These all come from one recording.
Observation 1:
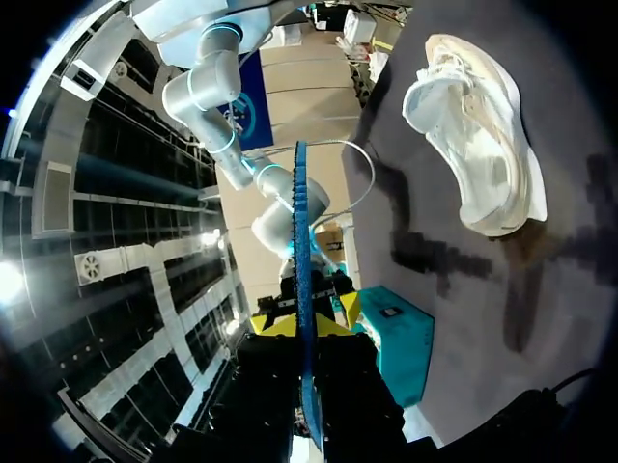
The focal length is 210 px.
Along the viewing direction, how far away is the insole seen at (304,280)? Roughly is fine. ~0.1 meters
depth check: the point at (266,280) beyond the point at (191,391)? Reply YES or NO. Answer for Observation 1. NO
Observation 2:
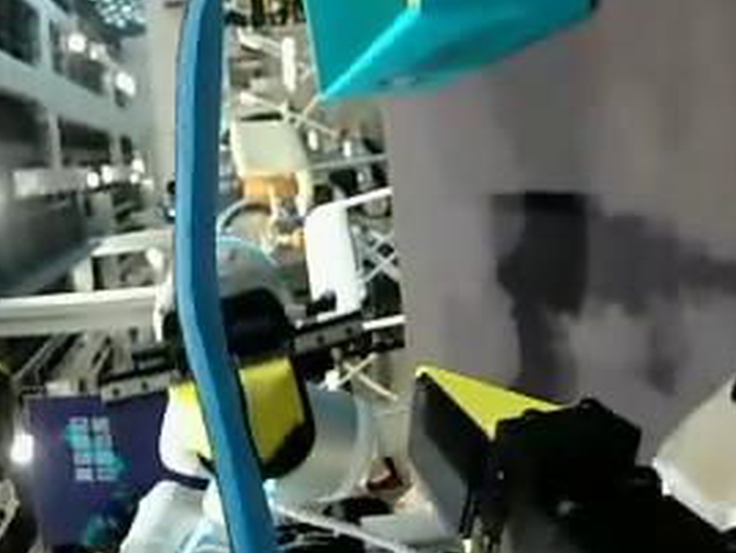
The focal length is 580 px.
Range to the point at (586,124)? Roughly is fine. ~0.4 meters
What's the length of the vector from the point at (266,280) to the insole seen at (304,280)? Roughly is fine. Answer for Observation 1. ~2.5 meters
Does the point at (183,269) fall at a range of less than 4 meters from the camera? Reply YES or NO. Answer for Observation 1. NO
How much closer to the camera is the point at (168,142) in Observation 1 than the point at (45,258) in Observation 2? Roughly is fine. 1.4 meters
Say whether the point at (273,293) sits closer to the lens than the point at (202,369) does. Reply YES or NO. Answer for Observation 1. YES
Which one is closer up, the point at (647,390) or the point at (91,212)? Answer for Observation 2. the point at (647,390)
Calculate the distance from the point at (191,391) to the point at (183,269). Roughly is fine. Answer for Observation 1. ~4.2 meters
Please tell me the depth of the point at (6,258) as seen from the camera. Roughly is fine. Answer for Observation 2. ~6.3 meters
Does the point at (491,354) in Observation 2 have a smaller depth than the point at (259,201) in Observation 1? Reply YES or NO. YES
